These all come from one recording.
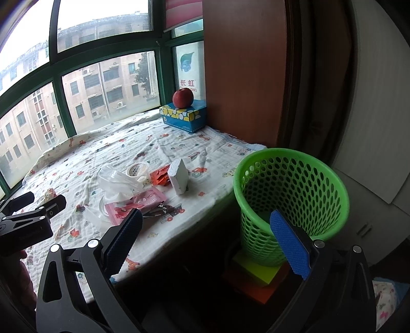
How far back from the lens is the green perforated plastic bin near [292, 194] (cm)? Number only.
42.3
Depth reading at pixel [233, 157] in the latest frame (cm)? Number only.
44.6
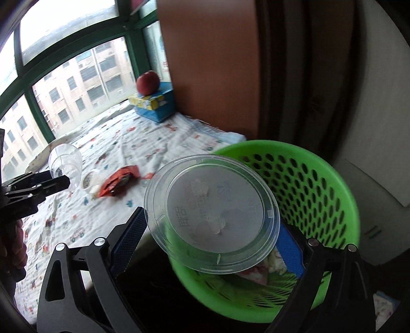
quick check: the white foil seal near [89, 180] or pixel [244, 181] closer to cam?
pixel [244, 181]
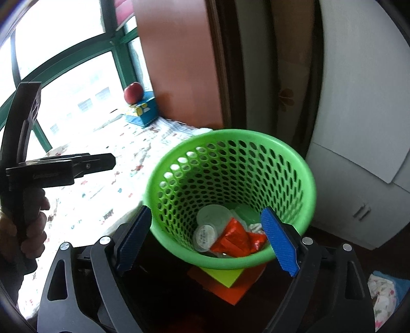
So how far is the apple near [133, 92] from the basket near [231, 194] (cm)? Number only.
50.4
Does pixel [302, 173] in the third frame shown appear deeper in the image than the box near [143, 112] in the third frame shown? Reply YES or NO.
NO
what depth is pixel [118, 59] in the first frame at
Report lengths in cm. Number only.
61.2
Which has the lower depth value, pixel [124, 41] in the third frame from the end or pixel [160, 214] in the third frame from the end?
pixel [160, 214] in the third frame from the end
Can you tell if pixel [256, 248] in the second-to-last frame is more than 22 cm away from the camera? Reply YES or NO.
NO
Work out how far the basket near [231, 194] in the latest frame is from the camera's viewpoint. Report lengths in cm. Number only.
43.4
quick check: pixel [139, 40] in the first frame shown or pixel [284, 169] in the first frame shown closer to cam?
pixel [284, 169] in the first frame shown
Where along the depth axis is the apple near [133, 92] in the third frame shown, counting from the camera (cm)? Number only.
50.9
